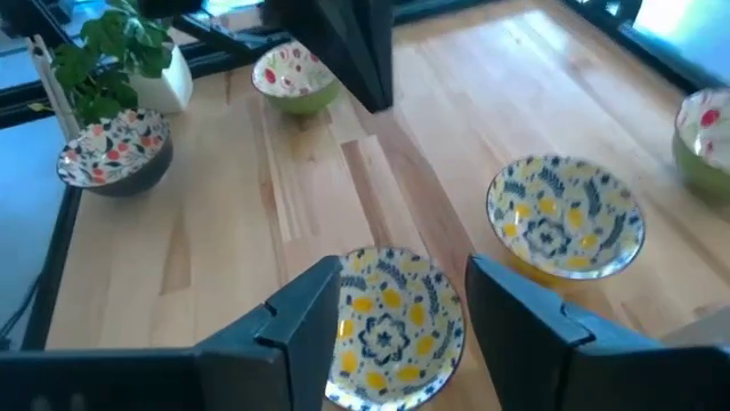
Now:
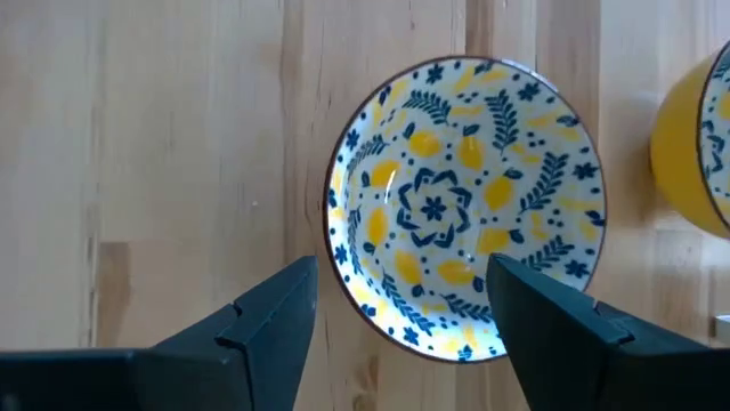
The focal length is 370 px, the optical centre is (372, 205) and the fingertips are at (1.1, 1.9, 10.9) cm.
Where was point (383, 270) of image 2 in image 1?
[356, 385]
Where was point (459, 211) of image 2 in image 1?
[400, 335]
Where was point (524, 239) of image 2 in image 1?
[439, 333]
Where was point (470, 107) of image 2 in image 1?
[372, 275]
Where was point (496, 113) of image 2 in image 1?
[388, 270]
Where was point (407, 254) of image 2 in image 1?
[374, 372]
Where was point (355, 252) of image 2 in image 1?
[334, 377]
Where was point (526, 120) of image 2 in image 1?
[402, 267]
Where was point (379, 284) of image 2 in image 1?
[353, 392]
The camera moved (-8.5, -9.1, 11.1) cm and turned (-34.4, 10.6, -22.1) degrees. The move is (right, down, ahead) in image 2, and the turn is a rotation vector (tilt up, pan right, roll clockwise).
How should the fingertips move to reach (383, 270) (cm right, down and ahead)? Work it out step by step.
In image 1: (356, 385)
Lens distortion: small
Without the rotation = (356, 385) rotated by (34.4, -10.6, 22.1) degrees = (268, 125)
Disparity in y = 125 − 270 = -145 px
Pixels from centre = 125 − 205 = -80 px
Depth = (focal length × move down − pixels from centre × move ahead) / disparity = (370 × (-9.1) − (-80) × 11.1) / (-145) = (-3367 − (-888)) / (-145) = -2479 / (-145) = 17.1 cm
Right of the camera = (x − centre x) × depth / focal length = (383 − 372) × 17.1 / 370 = 0.5 cm
Down from the camera = (y − centre y) × depth / focal length = (270 − 205) × 17.1 / 370 = 3.0 cm
Offset = (right, down, depth) − fingertips = (0.5, 3.0, 17.1) − (1.1, 1.9, 10.9) = (-0.6, 1.1, 6.2) cm
Between the fingers? no
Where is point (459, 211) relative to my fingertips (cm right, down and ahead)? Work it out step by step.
In image 1: (400, 335)
Lens distortion: small
Without the rotation = (400, 335) rotated by (34.4, -10.6, 22.1) degrees = (324, 98)
Disparity in x = 324 − 459 = -135 px
Pixels from centre = 324 − 372 = -48 px
Depth = (focal length × move right − pixels from centre × move ahead) / disparity = (370 × (-8.5) − (-48) × 11.1) / (-135) = (-3145 − (-532.8)) / (-135) = -2612.2 / (-135) = 19.3 cm
Right of the camera = (x − centre x) × depth / focal length = (459 − 372) × 19.3 / 370 = 4.5 cm
Down from the camera = (y − centre y) × depth / focal length = (211 − 205) × 19.3 / 370 = 0.3 cm
Offset = (right, down, depth) − fingertips = (4.5, 0.3, 19.3) − (1.1, 1.9, 10.9) = (3.4, -1.6, 8.4) cm
Between the fingers? no
